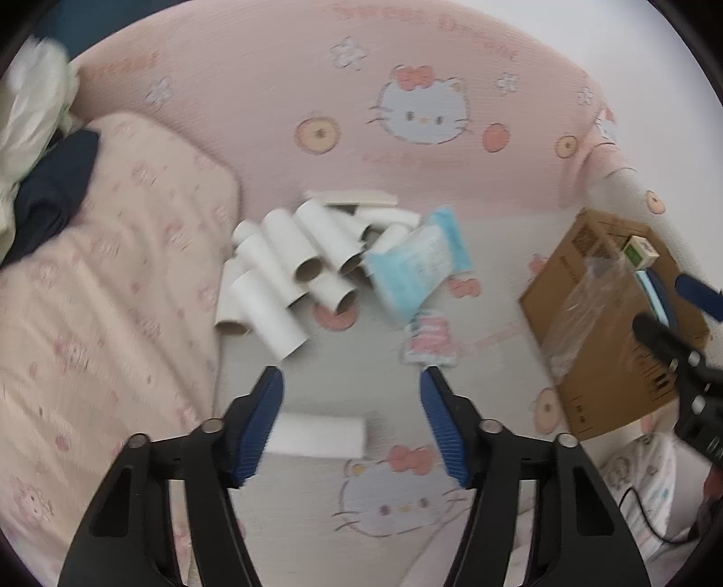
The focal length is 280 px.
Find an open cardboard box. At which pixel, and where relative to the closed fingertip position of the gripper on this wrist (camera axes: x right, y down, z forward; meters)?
[586, 293], offset (0.271, -0.044, 0.113)

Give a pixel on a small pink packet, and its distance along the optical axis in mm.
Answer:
(429,344), 320 mm

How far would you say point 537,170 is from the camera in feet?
1.56

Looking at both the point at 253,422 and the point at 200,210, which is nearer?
the point at 253,422

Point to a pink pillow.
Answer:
(114, 270)

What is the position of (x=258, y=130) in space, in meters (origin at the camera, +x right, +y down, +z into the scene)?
(-0.154, -0.268, 0.357)

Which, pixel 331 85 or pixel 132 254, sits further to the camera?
pixel 331 85

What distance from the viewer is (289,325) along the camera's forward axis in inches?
11.42

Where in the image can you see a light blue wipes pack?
[417, 262]

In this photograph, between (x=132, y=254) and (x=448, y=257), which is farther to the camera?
(x=448, y=257)

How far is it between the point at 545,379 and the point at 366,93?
0.50 metres

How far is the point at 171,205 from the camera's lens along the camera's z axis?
0.969ft

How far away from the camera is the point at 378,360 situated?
32.0cm

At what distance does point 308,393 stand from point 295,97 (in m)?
0.41

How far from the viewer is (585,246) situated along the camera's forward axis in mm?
238

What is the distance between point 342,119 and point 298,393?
1.309 ft

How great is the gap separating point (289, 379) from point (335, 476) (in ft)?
0.39

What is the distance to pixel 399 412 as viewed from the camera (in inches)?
11.26

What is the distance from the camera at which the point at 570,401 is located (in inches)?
10.64

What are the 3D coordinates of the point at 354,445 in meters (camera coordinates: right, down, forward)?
(-0.002, 0.132, 0.230)

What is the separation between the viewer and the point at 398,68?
324mm
